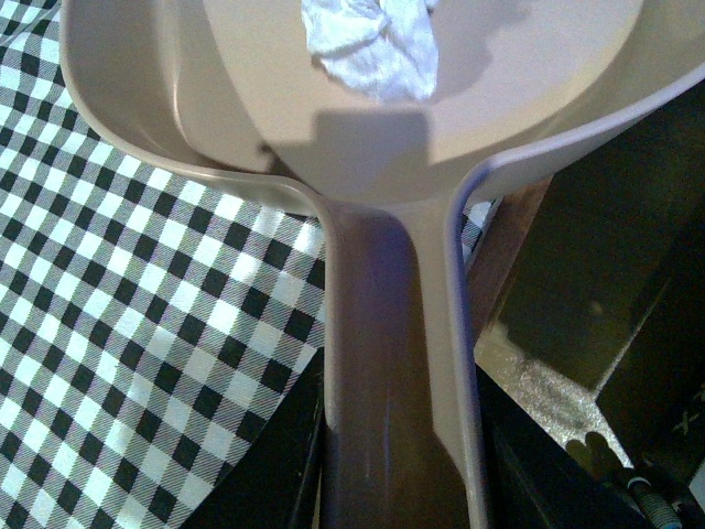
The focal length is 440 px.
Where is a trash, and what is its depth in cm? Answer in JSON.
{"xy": [373, 45], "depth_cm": 17.3}
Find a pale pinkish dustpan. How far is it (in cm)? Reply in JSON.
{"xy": [166, 99], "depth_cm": 19.0}
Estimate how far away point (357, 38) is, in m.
0.173
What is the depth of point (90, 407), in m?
0.195
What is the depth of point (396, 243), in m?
0.107
